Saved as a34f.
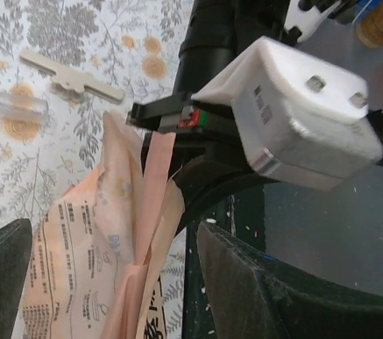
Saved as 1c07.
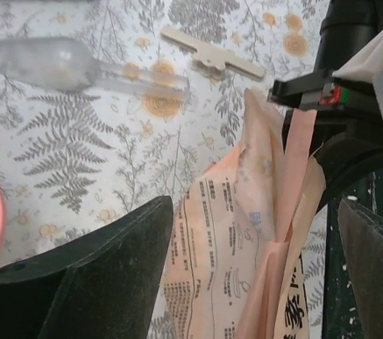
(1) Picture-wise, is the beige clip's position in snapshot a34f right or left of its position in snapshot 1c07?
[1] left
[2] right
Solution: 1
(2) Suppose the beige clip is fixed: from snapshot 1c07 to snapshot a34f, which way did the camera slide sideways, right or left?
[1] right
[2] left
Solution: 1
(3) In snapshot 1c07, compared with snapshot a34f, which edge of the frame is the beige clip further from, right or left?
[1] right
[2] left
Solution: 2
